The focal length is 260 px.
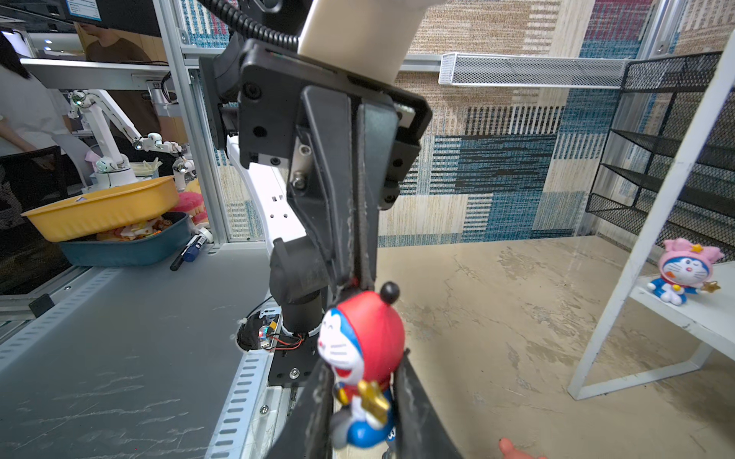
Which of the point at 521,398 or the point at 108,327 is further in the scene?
the point at 108,327

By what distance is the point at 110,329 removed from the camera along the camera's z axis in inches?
16.65

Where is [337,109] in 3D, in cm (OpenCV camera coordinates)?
(-1.1, -4.7, 11.2)

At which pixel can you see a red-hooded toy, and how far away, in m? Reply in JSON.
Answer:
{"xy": [369, 337], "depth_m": 0.078}

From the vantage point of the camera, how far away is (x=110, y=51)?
2.064 feet

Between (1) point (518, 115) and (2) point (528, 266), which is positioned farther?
(1) point (518, 115)

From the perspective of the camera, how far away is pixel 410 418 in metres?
0.066

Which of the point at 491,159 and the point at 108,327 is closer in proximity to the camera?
the point at 108,327

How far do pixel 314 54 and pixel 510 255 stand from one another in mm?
635

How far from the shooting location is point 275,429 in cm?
29.5

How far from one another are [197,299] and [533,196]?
2.773 ft

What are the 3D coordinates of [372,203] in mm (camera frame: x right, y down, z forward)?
(4, -8, 105)

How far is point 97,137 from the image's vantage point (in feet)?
3.042

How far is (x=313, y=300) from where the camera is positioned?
38.5cm

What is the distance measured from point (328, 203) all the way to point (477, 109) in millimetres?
648

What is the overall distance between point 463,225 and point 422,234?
0.118 meters

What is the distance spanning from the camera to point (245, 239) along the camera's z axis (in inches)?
27.47

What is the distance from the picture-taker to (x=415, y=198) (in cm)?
70.0
